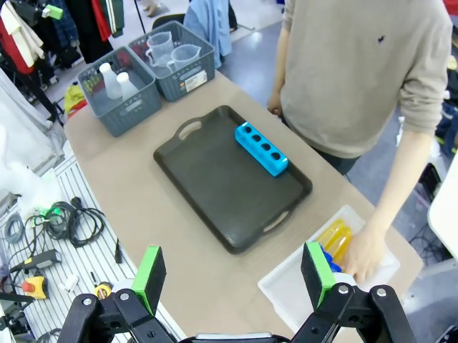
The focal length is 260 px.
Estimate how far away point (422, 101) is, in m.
0.428
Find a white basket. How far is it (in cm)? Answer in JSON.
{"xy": [283, 287], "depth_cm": 58.7}
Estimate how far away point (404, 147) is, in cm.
48.7
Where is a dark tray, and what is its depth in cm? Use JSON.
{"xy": [240, 201], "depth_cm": 68.5}
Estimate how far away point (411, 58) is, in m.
0.400
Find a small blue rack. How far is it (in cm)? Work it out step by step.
Location: (255, 143)
Opposite edges: (238, 126), (283, 170)
Apparent size = sqrt((283 - 238)^2 + (170 - 126)^2) = 63 px
Real size: about 17.6 cm
Depth = focal length * real size / apparent size = 260 * 17.6 / 63 = 72.6 cm
